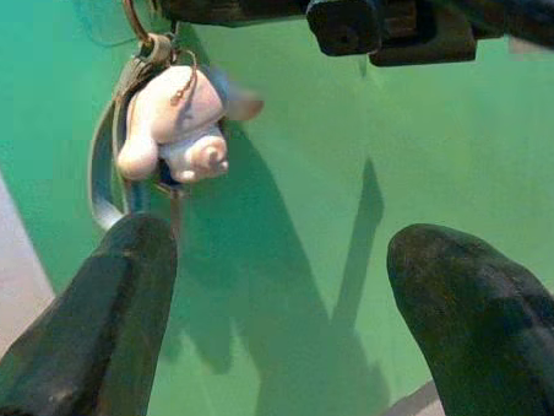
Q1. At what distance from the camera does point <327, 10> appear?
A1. 9.3 centimeters

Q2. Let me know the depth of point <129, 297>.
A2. 7.1 centimeters

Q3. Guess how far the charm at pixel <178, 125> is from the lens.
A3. 15.3 centimeters

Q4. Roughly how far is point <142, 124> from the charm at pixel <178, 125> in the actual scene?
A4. 1.1 centimeters

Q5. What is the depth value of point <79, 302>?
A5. 6.8 centimeters

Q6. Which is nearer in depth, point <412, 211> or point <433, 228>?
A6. point <433, 228>

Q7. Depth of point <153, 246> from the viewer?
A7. 8.8 centimeters

